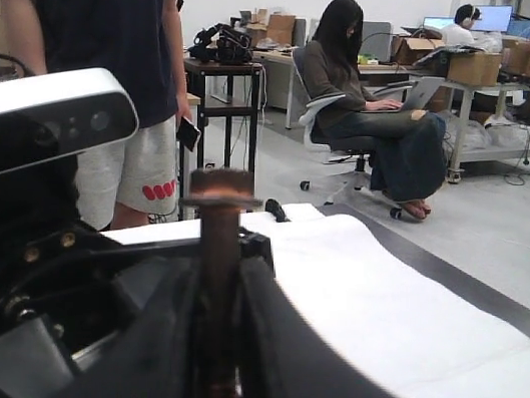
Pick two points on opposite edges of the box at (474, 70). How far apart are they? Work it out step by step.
True span ~ 21.0 cm
Edges: (474, 53), (474, 85)
Span in the image = 85 - 53 = 32 px
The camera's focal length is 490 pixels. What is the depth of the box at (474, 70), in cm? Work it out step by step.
Distance = focal length * true span / span in the image = 490 * 21.0 / 32 = 321.6 cm
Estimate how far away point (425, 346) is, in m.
0.501
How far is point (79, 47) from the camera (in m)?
1.136
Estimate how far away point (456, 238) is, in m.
2.616
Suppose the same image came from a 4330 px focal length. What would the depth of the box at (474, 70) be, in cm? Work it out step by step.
Distance = focal length * true span / span in the image = 4330 * 21.0 / 32 = 2841.6 cm
